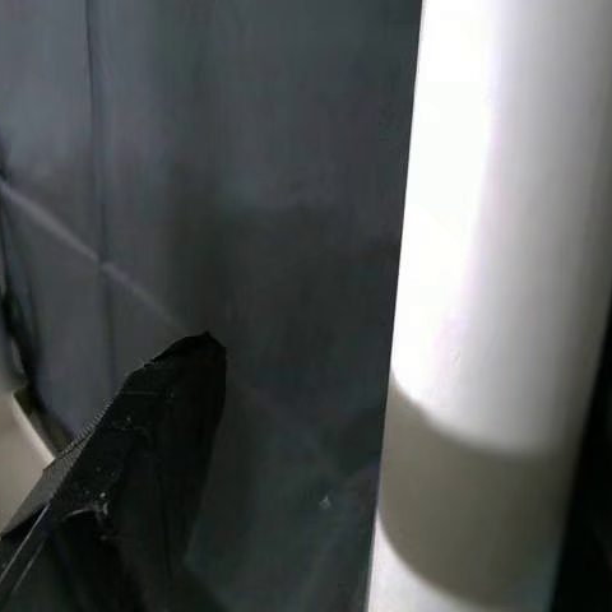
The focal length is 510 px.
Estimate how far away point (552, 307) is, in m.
0.068
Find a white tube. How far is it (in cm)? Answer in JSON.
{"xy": [532, 287], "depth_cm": 6.8}
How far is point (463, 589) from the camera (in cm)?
7.7
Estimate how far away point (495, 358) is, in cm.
7.0
